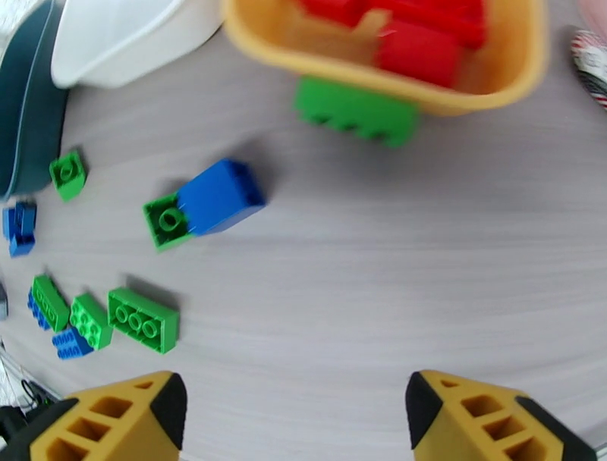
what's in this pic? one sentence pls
A top-down view of a grey tabletop with toy building bricks scattered on it, a few bins along the top and left edges, and two yellow and black gripper fingers at the bottom.
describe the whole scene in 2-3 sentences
Green and blue toy bricks lie on a grey wood-grain surface, mostly toward the left side. A yellow-orange bin holding red bricks is at the top, with a white bin and a dark teal one at the upper left. Two yellow and black gripper fingers reach in from the bottom corners.
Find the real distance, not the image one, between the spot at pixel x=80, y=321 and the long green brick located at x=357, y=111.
approximately 0.292 m
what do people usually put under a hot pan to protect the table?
A trivet
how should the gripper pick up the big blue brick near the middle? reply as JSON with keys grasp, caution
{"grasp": "close the fingers on two opposite flat sides of the blue brick", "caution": "it is right up against a green brick that may be attached, so lift slowly and check whether both come up"}
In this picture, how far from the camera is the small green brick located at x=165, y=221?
approximately 0.201 m
